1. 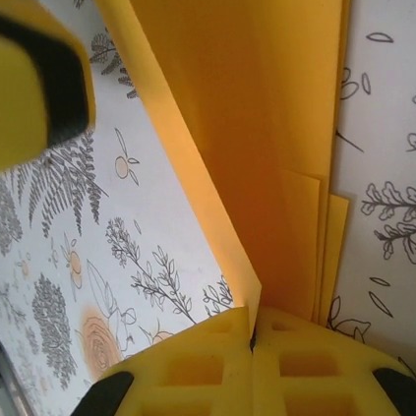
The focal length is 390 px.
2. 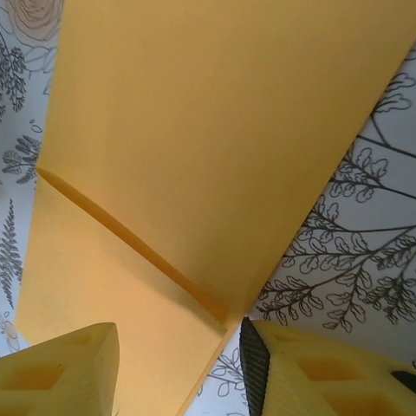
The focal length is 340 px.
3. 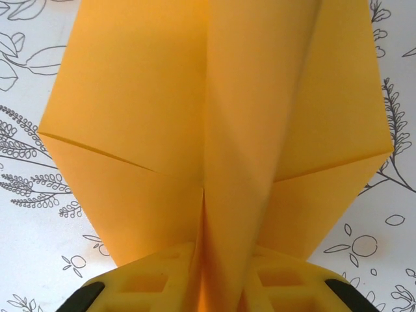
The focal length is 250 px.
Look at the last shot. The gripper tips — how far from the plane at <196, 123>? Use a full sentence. The distance separating the plane at <196, 123> from the fingertips is 48 mm.
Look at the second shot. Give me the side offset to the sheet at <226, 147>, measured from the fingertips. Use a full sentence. Centering the tool tip on the sheet at <226, 147> calls for a sideways translation of 12 mm right.
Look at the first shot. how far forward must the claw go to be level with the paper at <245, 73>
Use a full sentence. The forward offset of the paper at <245, 73> from the gripper's fingertips along the gripper's axis is 19 mm.
